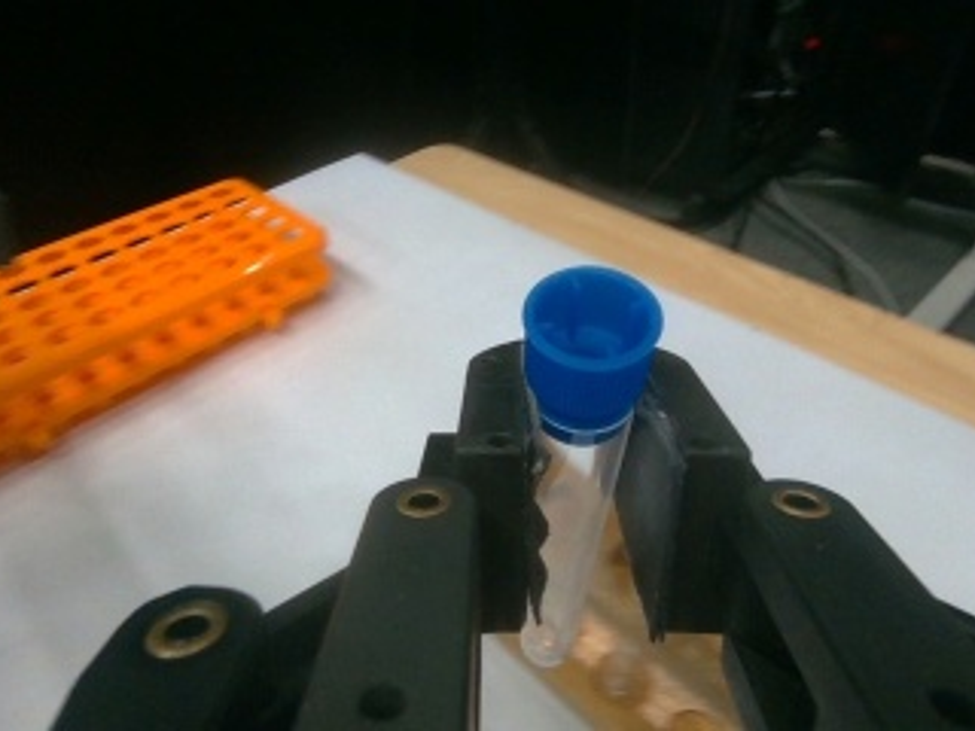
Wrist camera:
how wide the blue cap at (x=592, y=312) is?
0.5 in

ok so the blue cap at (x=592, y=312) and the orange rack at (x=25, y=342), which one is further away from the camera in this shot
A: the blue cap B: the orange rack
B: the orange rack

